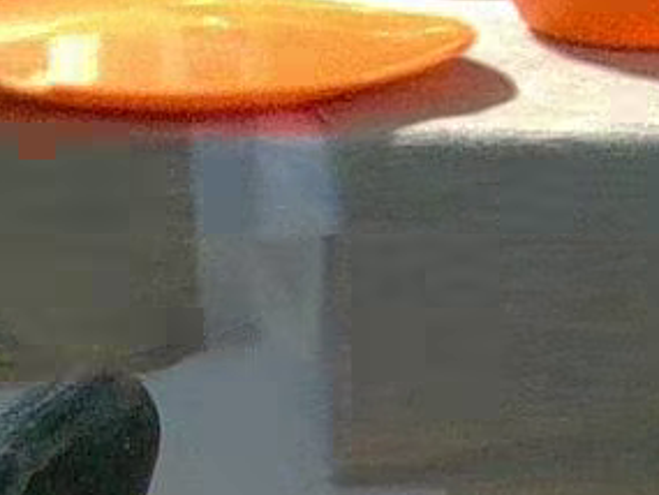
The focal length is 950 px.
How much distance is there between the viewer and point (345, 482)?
1.266ft

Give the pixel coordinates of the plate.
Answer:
(167, 33)

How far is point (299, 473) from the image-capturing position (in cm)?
38.2

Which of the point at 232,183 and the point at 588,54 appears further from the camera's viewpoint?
the point at 588,54

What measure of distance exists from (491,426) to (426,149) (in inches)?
4.70

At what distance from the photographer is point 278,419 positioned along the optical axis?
36.9 cm

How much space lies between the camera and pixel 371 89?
36.9cm

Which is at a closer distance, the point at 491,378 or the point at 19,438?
the point at 19,438

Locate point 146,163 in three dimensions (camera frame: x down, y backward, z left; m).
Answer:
(-0.027, -0.313, 0.059)

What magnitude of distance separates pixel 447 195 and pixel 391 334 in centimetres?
5.6

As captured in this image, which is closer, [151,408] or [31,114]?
[151,408]

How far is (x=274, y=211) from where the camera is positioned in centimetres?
32.6

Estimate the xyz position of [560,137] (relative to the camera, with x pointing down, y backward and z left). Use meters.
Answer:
(-0.038, -0.331, -0.081)

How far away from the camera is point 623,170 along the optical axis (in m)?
0.33

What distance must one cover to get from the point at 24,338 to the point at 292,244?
100mm

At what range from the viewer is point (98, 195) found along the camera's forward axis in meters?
0.32

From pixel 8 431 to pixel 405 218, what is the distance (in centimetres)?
25.7

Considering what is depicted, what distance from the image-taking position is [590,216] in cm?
33.6
